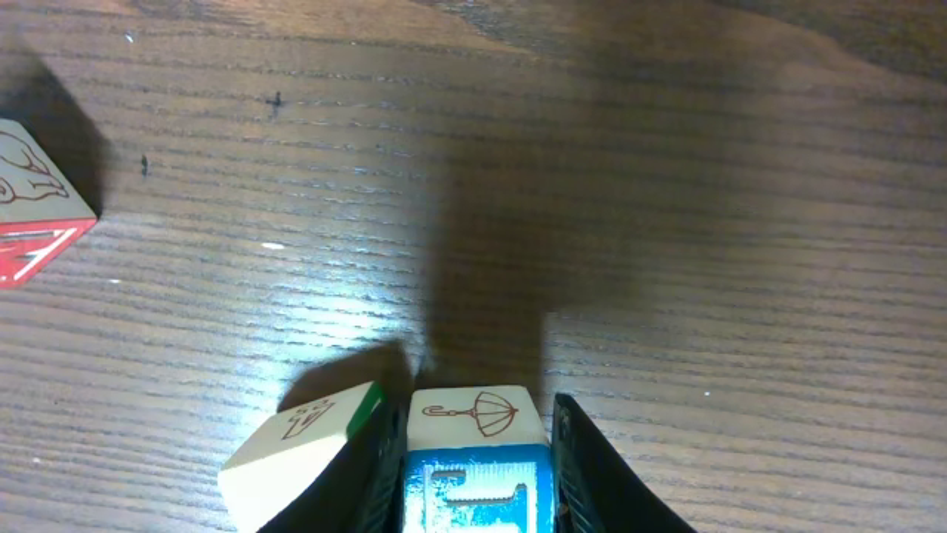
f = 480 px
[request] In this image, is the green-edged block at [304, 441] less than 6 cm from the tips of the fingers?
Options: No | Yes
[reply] Yes
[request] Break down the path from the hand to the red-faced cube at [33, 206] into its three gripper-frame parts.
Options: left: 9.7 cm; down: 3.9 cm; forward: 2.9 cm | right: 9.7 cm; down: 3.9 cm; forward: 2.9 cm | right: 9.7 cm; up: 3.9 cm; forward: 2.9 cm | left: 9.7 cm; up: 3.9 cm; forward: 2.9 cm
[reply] left: 9.7 cm; up: 3.9 cm; forward: 2.9 cm
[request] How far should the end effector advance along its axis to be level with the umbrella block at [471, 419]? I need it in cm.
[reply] 0.6 cm
